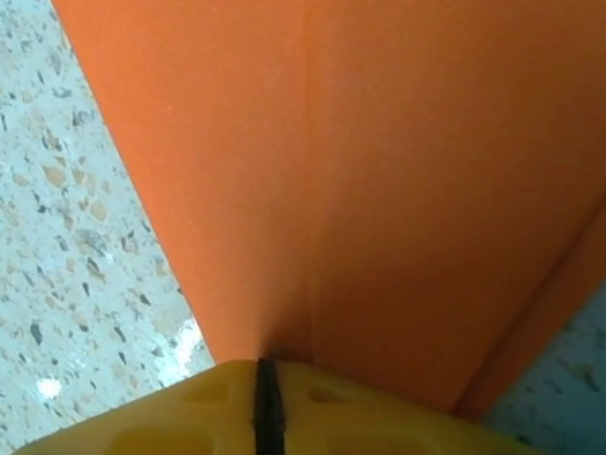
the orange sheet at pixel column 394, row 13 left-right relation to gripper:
Right
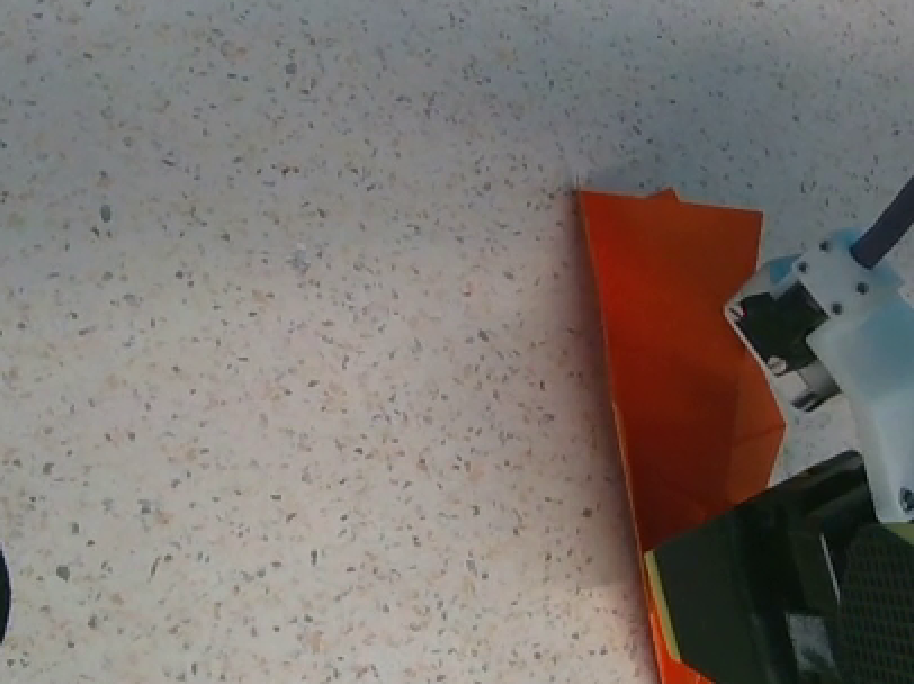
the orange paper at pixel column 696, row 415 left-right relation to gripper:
Right
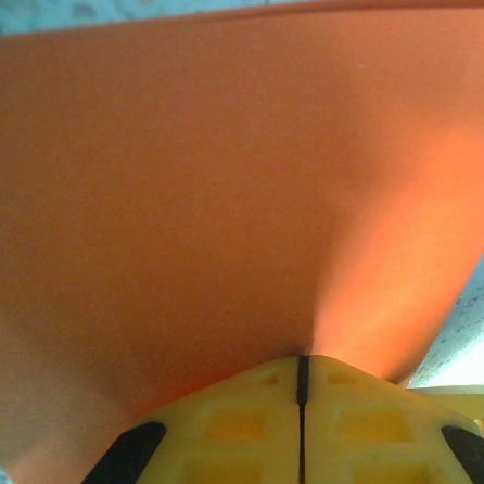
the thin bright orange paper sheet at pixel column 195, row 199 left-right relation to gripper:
Left
